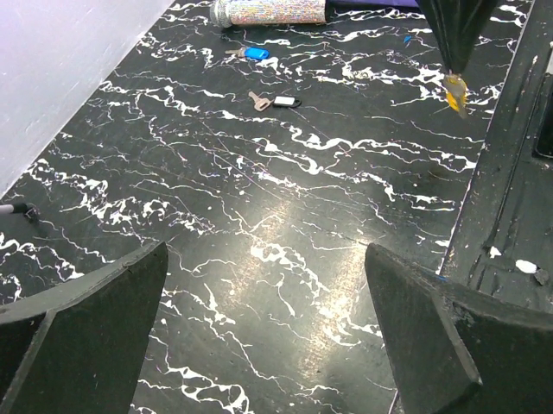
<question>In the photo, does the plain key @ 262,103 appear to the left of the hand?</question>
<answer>yes</answer>
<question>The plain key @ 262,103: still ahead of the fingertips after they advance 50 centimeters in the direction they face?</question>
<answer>no</answer>
